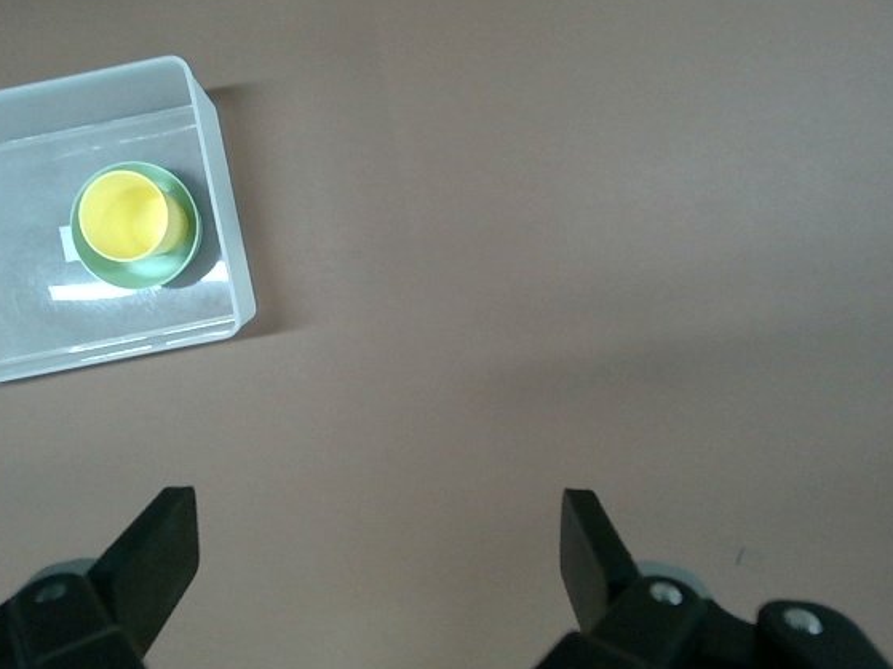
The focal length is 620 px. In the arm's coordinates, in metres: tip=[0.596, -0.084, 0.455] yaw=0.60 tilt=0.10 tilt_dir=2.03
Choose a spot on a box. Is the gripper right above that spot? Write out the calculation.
Box: at (214, 197)
Spot straight below the gripper: (404, 358)
Gap right in the image: about -0.155 m
Gap up in the image: about 0.149 m
Image right, in the arm's axes = (cos(yaw), sin(yaw)) = (cos(0.60), sin(0.60)) = (0.825, 0.565)
Image up, in the arm's axes = (-sin(yaw), cos(yaw)) = (-0.565, 0.825)
Move = gap right * image right + gap up * image up = -0.155 * (0.825, 0.565) + 0.149 * (-0.565, 0.825) = (-0.212, 0.035) m
Goal = tip + move = (0.596, -0.084) + (-0.212, 0.035) = (0.384, -0.049) m
Length of the move = sqrt((-0.212)^2 + 0.035^2) = 0.215 m
Lined up (within 0.02 m)? 0.215 >= 0.02, so no
